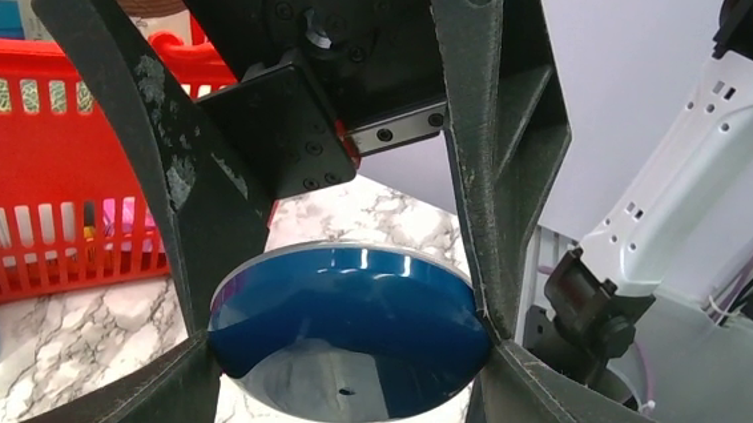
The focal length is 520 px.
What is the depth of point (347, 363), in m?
0.120
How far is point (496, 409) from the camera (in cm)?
13.2
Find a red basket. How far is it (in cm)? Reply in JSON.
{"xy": [39, 168], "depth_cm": 36.2}
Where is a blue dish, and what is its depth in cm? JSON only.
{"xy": [334, 333], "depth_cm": 11.3}
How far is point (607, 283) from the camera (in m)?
0.454
